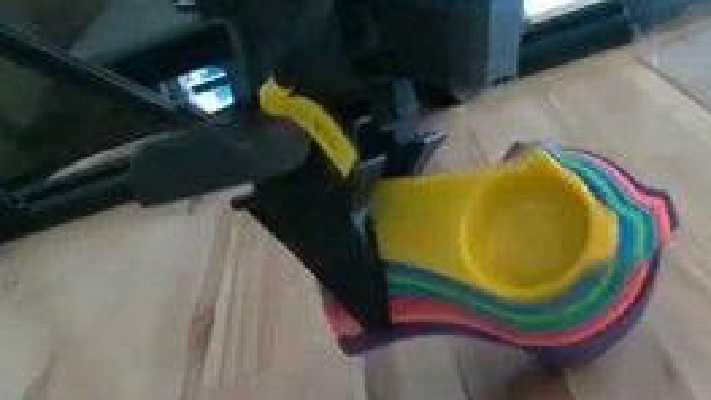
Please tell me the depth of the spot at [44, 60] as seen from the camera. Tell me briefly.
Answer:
Maybe 0.731 metres.
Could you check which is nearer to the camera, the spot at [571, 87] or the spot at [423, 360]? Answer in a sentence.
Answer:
The spot at [423, 360] is in front.
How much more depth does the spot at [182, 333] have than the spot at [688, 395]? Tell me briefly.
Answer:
0.184 metres, approximately.
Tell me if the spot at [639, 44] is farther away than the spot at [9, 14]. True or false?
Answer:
false
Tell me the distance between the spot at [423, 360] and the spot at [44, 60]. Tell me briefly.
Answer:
Best guess: 0.462 metres.
